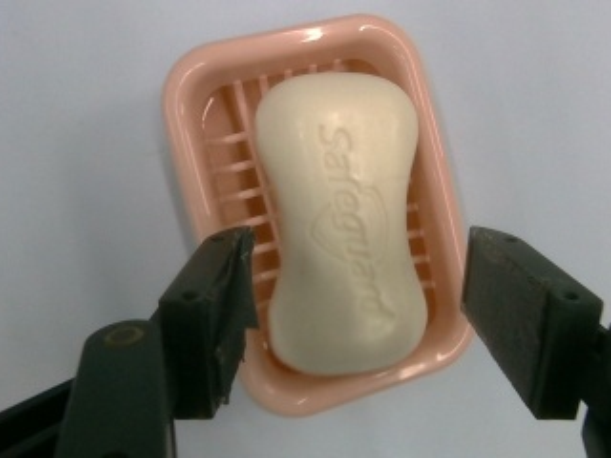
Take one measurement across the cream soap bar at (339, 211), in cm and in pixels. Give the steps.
True size: about 9.3 cm
Opposite edges: (333, 74), (348, 375)
Size in pixels = sqrt((348 - 333)^2 + (375 - 74)^2) = 301 px
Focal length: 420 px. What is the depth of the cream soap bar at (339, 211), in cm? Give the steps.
Depth = focal length * true size / size in pixels = 420 * 9.3 / 301 = 13.0 cm
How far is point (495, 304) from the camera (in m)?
0.086
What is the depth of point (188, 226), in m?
0.154
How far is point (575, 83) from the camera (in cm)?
18.2
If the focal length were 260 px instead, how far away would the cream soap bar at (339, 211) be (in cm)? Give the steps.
Depth = focal length * true size / size in pixels = 260 * 9.3 / 301 = 8.0 cm
